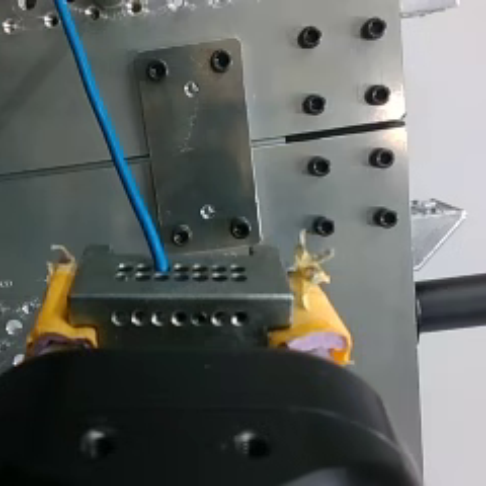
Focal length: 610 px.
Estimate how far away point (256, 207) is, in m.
0.307
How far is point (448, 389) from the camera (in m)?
0.367
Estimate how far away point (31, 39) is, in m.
0.295
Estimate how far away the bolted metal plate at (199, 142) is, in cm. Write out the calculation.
Physical size ≈ 9.8 cm
Opposite edges: (187, 47), (215, 248)
Size in the image = sqrt((215 - 187)^2 + (248 - 47)^2) = 203 px
Distance from the camera = focal length * physical size / size in the image = 610 * 9.8 / 203 = 29.4 cm
